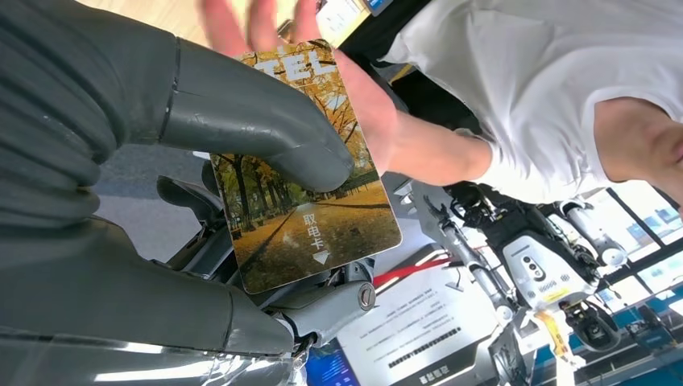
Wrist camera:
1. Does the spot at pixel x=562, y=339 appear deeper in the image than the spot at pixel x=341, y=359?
no
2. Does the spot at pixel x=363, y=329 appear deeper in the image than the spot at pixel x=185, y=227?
yes
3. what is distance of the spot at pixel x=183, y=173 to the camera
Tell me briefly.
Seen from the camera, the spot at pixel x=183, y=173 lies at a depth of 5.8 feet.
